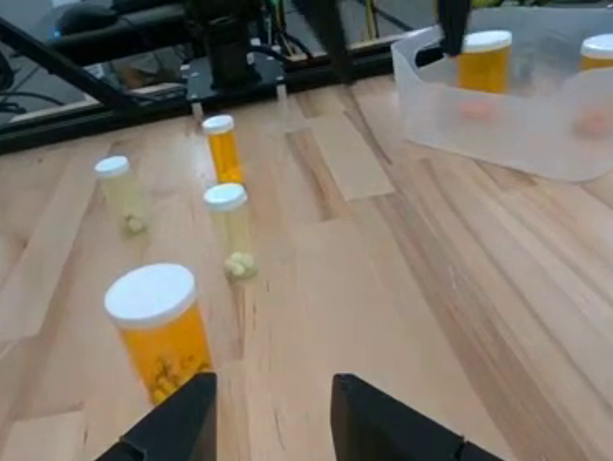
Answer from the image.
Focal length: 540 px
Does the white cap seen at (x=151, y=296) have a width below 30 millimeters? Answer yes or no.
No.
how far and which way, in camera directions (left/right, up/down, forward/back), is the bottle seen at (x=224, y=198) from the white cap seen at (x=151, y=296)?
Right 33 millimeters; up 62 millimeters; forward 81 millimeters.
